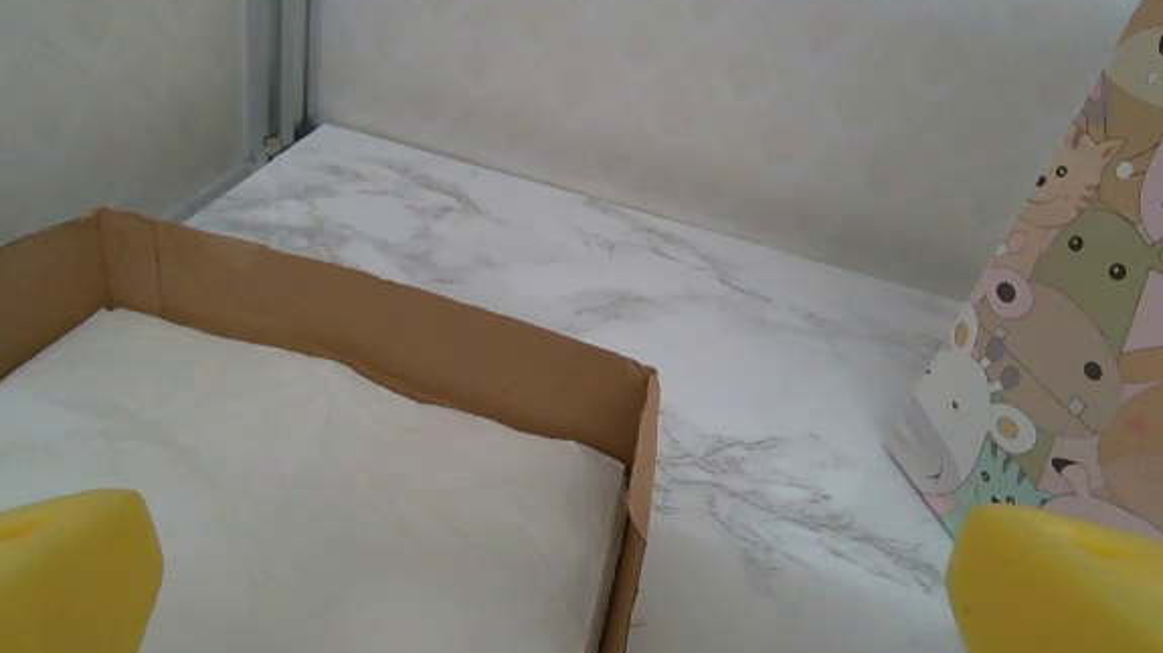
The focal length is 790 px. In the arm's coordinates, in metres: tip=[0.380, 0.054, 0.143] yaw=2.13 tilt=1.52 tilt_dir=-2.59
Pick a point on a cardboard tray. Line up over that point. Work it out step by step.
Cardboard tray: at (411, 344)
Spot straight below the gripper: below the image
Offset right in the image ≈ -0.036 m
Offset up in the image ≈ 0.158 m
Image right, in the arm's axes = (cos(yaw), sin(yaw)) = (cos(2.13), sin(2.13)) = (-0.531, 0.848)
Image up, in the arm's axes = (-sin(yaw), cos(yaw)) = (-0.848, -0.531)
Move = offset right · image right + offset up · image up = -0.036 · (-0.531, 0.848) + 0.158 · (-0.848, -0.531) = (-0.115, -0.114) m
Goal = tip + move = (0.380, 0.054) + (-0.115, -0.114) = (0.265, -0.060) m
Length of the move = √((-0.115)² + (-0.114)²) = 0.162 m
Already lined up (within 0.02 m)? 0.162 ≥ 0.02, so no
